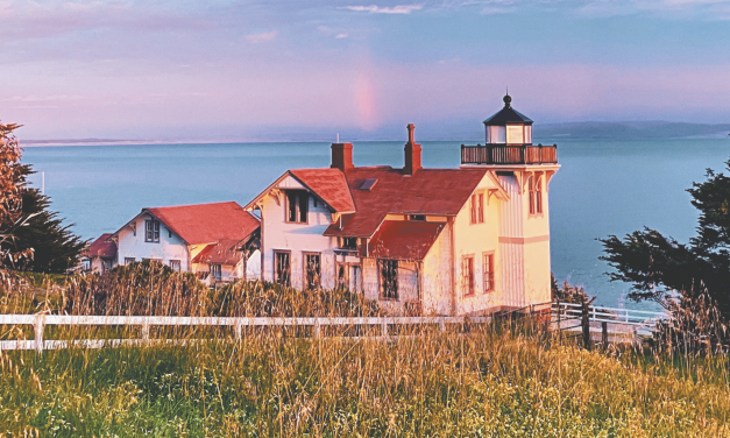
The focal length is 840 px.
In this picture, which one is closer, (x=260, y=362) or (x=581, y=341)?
(x=260, y=362)

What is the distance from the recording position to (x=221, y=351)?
26.1ft

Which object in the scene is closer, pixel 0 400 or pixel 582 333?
pixel 0 400

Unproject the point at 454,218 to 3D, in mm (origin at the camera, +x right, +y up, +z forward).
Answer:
(2978, 19, 28000)

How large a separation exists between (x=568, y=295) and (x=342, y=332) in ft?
92.8

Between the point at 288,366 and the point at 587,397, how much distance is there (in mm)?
2592

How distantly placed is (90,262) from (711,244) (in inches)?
1306

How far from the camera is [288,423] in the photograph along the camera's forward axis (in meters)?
6.05

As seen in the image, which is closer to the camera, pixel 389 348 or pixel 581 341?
pixel 389 348

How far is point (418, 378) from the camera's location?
7.27m

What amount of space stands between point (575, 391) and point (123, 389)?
3793mm

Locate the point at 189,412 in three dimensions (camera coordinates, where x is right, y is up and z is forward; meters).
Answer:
(-1.34, -1.48, 6.43)

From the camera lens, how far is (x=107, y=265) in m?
40.7

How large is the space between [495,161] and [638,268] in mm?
11683

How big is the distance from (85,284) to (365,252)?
43.1ft

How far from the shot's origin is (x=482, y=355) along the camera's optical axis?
350 inches

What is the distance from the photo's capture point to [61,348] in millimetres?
7875

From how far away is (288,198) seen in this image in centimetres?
3055

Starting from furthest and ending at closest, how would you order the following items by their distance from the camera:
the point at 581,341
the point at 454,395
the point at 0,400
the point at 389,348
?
1. the point at 581,341
2. the point at 389,348
3. the point at 454,395
4. the point at 0,400

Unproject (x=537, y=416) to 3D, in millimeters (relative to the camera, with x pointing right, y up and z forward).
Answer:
(1322, -1514, 6469)

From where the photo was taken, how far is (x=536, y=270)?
31.8m

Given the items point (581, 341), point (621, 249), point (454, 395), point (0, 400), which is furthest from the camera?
point (621, 249)

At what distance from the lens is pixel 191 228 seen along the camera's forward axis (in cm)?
3662
